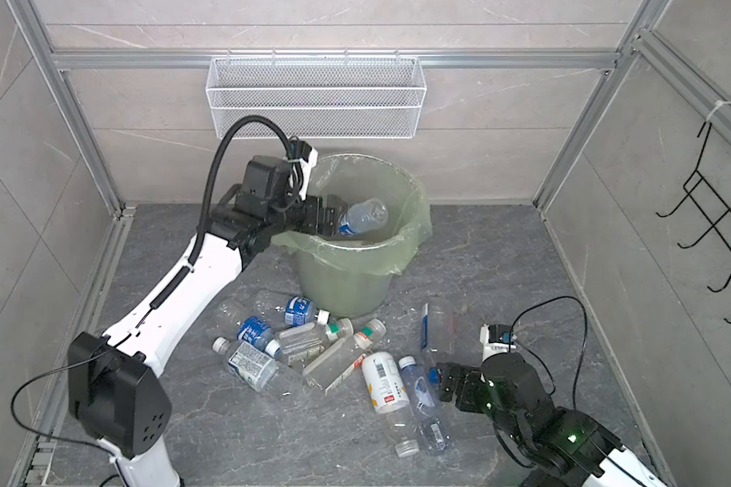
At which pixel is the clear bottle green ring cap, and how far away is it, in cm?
(297, 345), 90.2 cm
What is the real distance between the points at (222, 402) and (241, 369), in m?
0.087
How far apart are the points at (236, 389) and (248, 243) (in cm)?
44.6
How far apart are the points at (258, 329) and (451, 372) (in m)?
0.390
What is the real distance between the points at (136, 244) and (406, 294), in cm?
68.9
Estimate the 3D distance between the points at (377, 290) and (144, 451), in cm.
53.6
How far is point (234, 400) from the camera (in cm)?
89.2
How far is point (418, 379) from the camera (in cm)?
90.9
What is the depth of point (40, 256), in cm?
91.1
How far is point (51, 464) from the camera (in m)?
0.818
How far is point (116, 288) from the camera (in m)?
1.066
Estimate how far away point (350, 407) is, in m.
0.881
